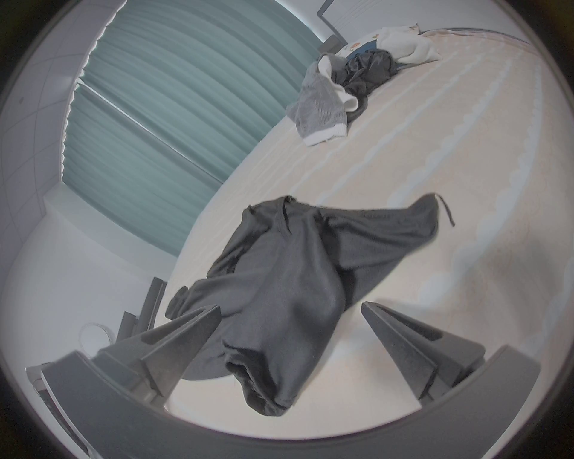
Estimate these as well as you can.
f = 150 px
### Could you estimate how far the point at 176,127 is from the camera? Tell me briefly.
The depth of the point at 176,127 is 113.2 centimetres.

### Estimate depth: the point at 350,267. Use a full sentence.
Judging by eye, the point at 350,267 is 11.7 centimetres from the camera.

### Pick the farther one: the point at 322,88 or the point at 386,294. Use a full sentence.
Looking at the point at 322,88 and the point at 386,294, the one further back is the point at 322,88.

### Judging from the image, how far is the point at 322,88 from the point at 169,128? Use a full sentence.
The direct distance between the point at 322,88 and the point at 169,128 works out to 168.0 centimetres.

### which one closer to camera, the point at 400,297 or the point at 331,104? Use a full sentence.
Of the point at 400,297 and the point at 331,104, nearest the camera position is the point at 400,297.

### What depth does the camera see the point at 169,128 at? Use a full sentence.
In camera coordinates, the point at 169,128 has a depth of 112.4 centimetres.

